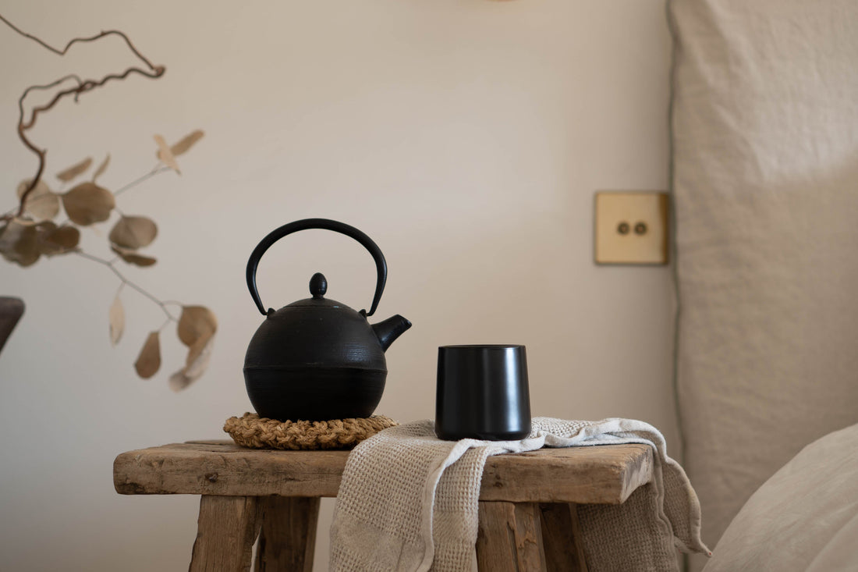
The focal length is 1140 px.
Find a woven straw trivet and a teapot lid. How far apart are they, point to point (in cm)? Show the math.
Woven straw trivet: at (303, 432), depth ~ 103.8 cm
Teapot lid: at (317, 296), depth ~ 112.7 cm
Offset across the image ~ 12.4 cm
Depth offset = 112.7 - 103.8 = 8.9 cm
Total distance = sqrt(offset across the image**2 + depth offset**2) = sqrt(12.4**2 + 8.9**2) = 15.3 cm
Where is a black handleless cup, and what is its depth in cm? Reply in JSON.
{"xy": [482, 392], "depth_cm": 100.1}
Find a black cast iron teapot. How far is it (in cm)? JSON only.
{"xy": [318, 345], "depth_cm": 106.4}
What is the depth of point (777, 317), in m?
1.44
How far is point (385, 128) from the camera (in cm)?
163.4
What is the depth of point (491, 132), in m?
1.61
